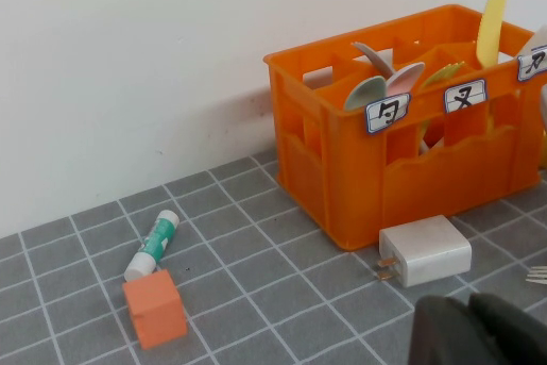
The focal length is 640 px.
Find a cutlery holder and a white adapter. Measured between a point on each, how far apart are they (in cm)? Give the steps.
Cutlery holder: pixel (416, 129), depth ≈ 51.0 cm
White adapter: pixel (426, 249), depth ≈ 48.7 cm
Gap across the image ≈ 9.3 cm
Depth gap = 51.0 - 48.7 = 2.3 cm
Distance = √(gap across the image² + depth gap²) = √(9.3² + 2.3²) = 9.6 cm
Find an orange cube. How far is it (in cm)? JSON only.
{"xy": [155, 308], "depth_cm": 45.9}
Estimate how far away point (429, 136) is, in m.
0.567
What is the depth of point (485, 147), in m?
0.534
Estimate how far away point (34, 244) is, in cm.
60.1
